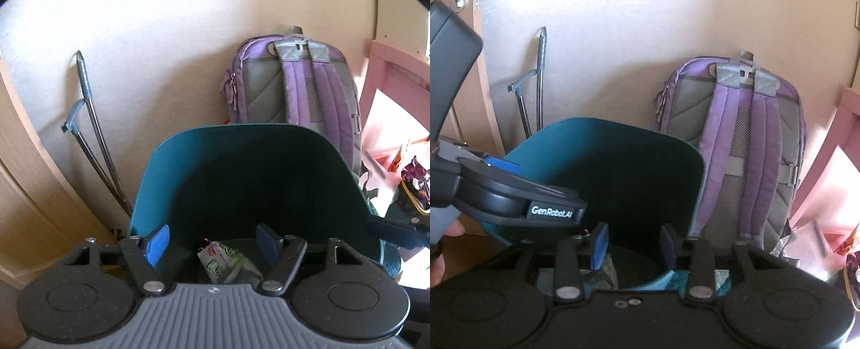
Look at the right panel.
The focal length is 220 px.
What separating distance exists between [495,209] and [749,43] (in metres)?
0.534

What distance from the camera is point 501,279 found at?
53mm

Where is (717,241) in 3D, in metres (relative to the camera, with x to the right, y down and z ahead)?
(0.160, 0.147, 0.458)

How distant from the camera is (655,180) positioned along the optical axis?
34.4 centimetres

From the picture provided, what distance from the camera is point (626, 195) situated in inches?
15.20

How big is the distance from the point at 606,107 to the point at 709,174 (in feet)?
1.040

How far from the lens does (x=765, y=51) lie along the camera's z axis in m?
0.400

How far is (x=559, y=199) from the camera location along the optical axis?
0.393 feet

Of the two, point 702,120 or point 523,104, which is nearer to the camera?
point 702,120

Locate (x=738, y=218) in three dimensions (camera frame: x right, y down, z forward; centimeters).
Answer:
(19.6, 9.1, 43.1)

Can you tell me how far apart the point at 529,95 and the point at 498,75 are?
163mm

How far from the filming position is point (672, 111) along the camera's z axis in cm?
43.0

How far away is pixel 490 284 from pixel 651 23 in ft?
1.696

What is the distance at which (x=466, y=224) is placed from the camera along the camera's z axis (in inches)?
29.94

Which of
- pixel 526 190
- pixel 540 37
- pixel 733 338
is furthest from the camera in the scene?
pixel 540 37

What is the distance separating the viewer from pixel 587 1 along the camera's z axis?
387 millimetres

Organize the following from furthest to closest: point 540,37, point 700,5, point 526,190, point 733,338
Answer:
point 540,37
point 700,5
point 526,190
point 733,338

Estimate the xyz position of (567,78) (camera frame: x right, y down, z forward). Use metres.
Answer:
(-0.197, -0.247, 0.517)

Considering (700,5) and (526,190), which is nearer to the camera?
(526,190)

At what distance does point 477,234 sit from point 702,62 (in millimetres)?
1115

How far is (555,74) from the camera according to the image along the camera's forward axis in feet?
1.682

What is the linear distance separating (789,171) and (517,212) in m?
0.469
